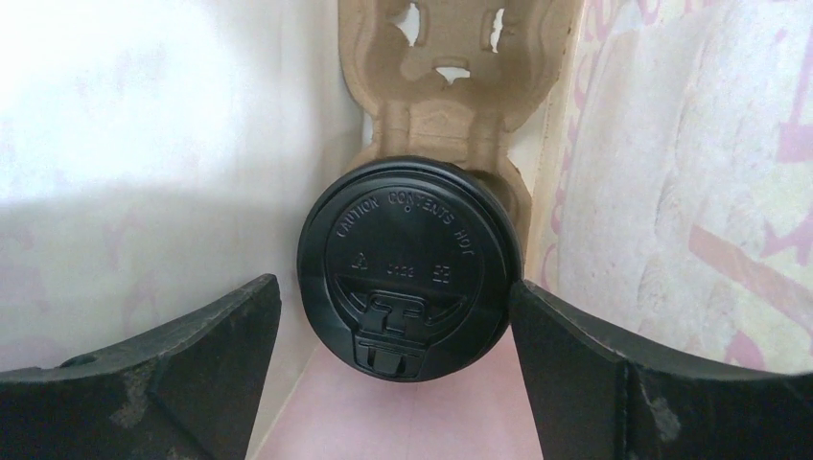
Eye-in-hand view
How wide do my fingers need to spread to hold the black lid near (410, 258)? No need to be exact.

3 inches

